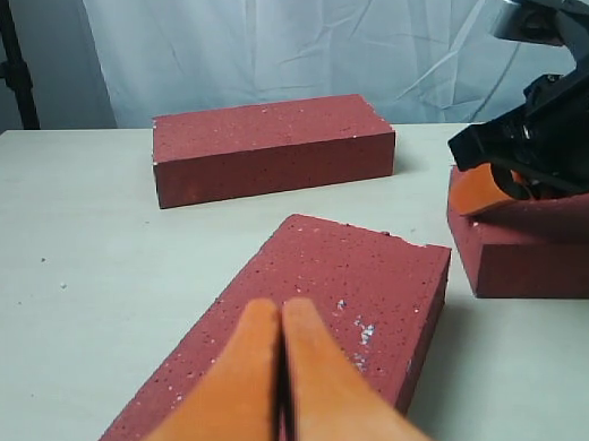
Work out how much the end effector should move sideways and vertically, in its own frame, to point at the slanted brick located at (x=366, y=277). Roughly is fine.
The in-plane displacement from the gripper axis to the slanted brick located at (x=366, y=277) amounts to 6 cm right and 10 cm down.
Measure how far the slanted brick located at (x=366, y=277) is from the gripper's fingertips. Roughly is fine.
Around 24 cm to the slanted brick located at (x=366, y=277).
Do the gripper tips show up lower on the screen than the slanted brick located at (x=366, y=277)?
Yes.
